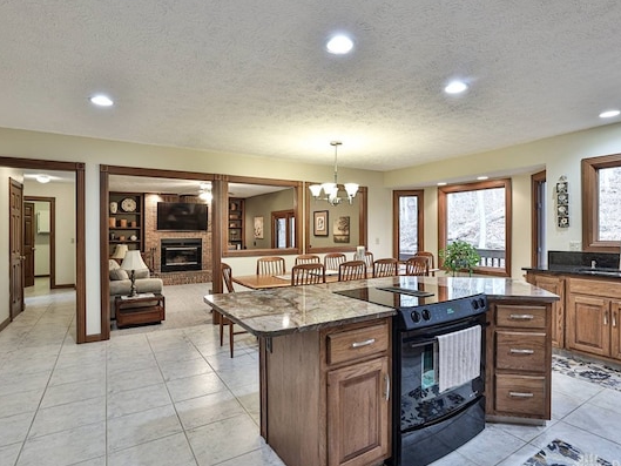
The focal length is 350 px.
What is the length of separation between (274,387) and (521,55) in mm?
2670

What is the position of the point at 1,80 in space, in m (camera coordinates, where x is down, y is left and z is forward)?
(-1.16, 2.34, 2.82)

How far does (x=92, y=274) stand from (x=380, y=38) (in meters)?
4.24

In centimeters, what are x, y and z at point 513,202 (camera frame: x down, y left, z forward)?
(-49, -324, 551)

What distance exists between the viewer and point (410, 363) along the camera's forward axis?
1912mm

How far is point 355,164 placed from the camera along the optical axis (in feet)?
20.1

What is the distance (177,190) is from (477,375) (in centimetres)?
916

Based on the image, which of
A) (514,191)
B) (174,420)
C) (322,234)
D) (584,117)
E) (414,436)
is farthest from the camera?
(322,234)

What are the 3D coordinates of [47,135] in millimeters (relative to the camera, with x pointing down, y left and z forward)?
(-1130, 3042, 4269)

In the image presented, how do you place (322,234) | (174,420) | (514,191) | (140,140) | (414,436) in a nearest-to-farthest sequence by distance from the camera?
(414,436) → (174,420) → (140,140) → (514,191) → (322,234)

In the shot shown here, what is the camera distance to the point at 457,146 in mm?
4769

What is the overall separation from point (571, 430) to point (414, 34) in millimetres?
2732

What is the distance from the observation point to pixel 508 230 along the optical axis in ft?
18.2

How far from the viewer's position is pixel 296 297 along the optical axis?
2.30m

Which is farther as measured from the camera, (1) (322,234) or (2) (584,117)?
(1) (322,234)

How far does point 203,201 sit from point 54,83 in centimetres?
769

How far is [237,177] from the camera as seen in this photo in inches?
212

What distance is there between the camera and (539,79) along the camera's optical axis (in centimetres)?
265

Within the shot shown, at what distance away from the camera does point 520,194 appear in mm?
5407

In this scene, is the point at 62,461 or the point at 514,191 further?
the point at 514,191

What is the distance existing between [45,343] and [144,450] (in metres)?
3.13

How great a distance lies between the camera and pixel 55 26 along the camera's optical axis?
81.3 inches

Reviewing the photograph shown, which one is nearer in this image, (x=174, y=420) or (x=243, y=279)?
(x=174, y=420)
